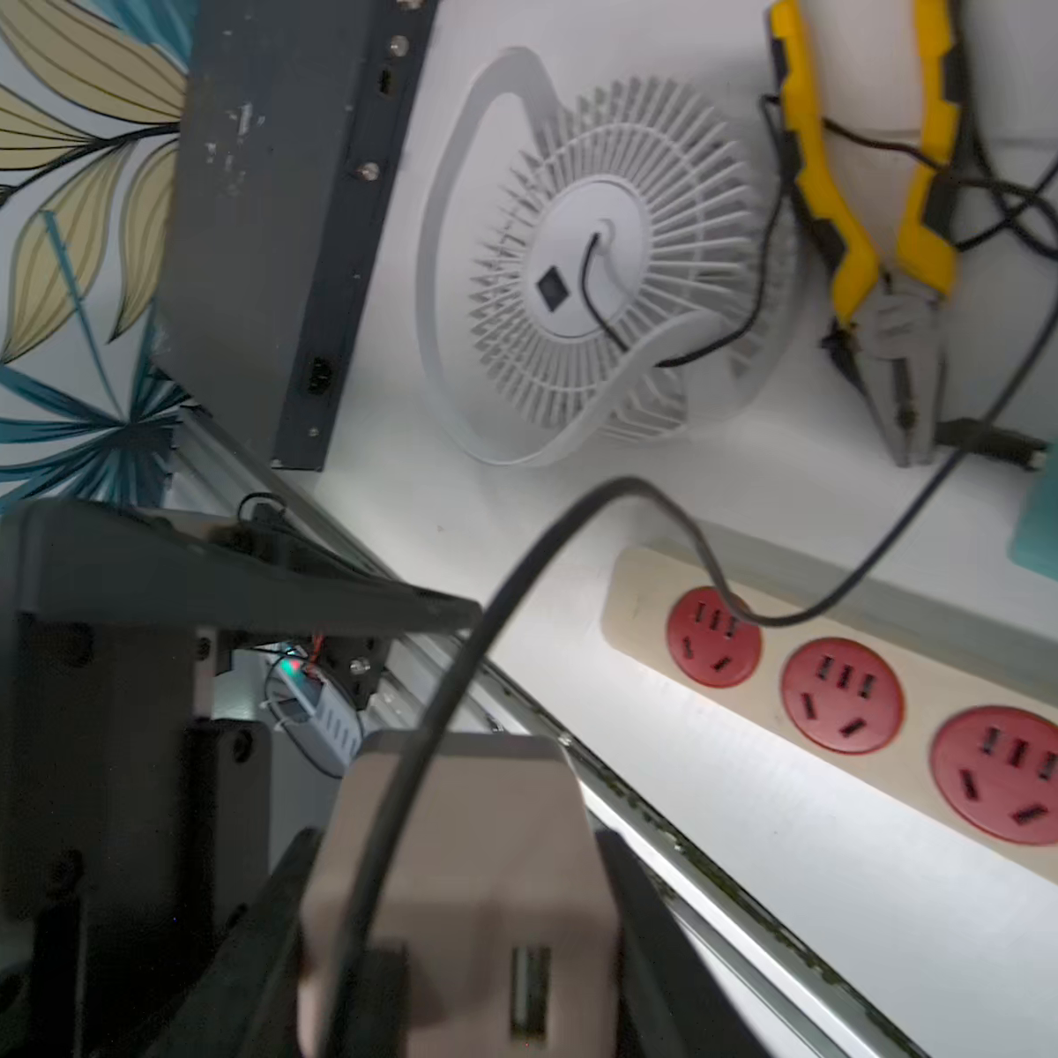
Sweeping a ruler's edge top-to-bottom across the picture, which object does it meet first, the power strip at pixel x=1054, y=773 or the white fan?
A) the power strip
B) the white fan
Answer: B) the white fan
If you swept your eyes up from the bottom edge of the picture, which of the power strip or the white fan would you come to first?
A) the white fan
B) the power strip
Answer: B) the power strip
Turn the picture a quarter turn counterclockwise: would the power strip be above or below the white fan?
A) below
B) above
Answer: B) above
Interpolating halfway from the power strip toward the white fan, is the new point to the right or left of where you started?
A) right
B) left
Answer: B) left
